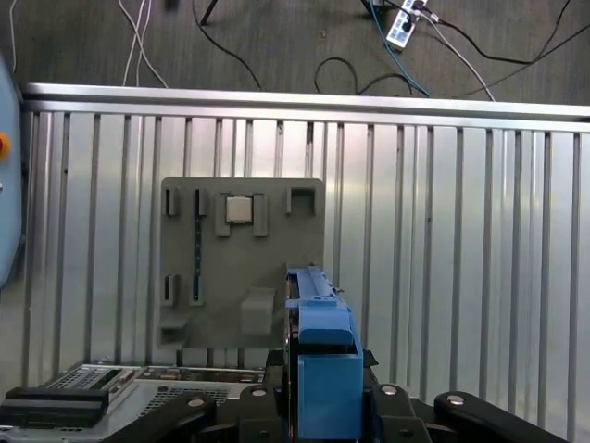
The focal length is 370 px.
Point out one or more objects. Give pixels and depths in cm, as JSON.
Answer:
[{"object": "bench", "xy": [462, 232], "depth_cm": 48.7}, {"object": "matte grey fixture plate", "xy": [213, 306], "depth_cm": 46.8}, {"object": "small square chip", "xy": [238, 208], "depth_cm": 46.2}]

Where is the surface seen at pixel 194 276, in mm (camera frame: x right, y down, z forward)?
(-123, 67, 445)

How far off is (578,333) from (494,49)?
4.103 feet

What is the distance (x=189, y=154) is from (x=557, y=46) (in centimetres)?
155.4

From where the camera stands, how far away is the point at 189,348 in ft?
1.552

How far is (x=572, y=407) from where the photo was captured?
483 mm

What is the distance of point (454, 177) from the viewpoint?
1.606 ft

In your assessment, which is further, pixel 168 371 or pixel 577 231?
pixel 577 231

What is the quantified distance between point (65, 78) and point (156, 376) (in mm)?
1340

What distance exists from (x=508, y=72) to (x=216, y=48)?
1092mm

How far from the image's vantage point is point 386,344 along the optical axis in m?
0.480

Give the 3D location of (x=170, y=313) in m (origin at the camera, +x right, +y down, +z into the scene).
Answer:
(-0.158, 0.117, 0.464)

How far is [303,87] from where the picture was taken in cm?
134.9

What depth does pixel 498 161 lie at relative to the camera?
0.491 metres

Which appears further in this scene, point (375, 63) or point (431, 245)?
point (375, 63)

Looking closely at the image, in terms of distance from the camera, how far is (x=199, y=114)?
0.484m

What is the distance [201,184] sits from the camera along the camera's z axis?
1.547ft

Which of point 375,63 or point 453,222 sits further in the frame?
point 375,63
